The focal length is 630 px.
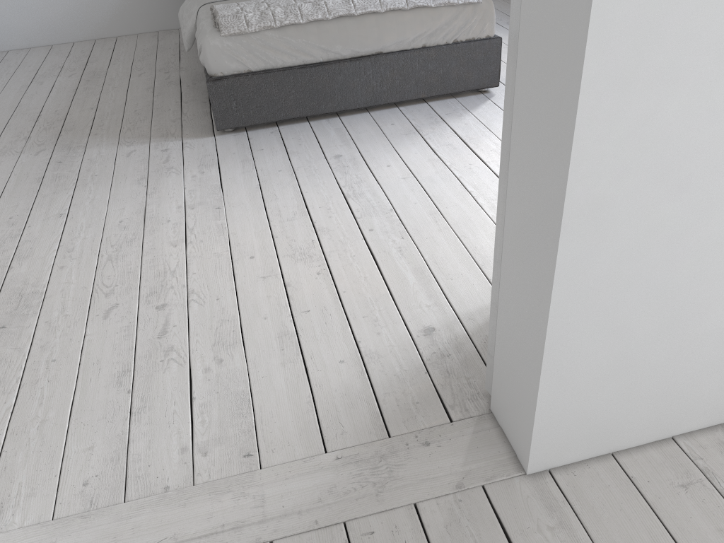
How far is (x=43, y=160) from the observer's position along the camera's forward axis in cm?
332

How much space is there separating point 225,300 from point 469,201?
3.66 ft

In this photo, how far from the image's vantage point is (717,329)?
1.42 m

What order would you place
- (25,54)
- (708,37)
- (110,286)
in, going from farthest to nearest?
(25,54) > (110,286) > (708,37)

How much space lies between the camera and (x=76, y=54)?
195 inches

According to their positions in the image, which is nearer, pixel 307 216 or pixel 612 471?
pixel 612 471

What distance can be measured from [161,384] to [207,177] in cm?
138

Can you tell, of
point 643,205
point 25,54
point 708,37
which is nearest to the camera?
point 708,37

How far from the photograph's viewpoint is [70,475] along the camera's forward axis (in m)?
1.65

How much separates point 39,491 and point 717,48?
1.79 m

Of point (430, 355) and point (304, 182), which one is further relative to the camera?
point (304, 182)

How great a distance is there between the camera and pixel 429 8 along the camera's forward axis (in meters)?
3.34

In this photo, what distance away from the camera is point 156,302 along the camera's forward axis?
2239mm

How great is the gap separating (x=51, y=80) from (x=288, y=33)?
2.20m

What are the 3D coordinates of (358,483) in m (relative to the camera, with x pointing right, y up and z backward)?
(-0.01, -0.54, -1.56)

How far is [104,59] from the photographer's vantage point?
4800 millimetres

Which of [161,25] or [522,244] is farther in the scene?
[161,25]

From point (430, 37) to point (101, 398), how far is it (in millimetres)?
2520

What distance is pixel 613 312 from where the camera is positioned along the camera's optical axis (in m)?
1.30

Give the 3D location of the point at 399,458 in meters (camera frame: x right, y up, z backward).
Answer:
(0.10, -0.49, -1.62)

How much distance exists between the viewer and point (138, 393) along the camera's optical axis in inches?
74.0

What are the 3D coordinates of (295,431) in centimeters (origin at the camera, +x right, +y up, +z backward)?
(-18, -45, -172)

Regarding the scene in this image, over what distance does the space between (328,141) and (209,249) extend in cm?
108
